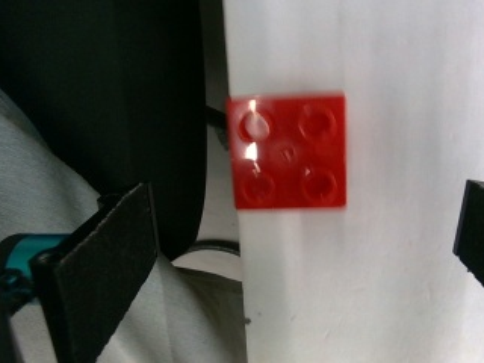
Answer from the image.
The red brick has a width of 3.1 centimeters.
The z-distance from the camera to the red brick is 8.8 centimeters.
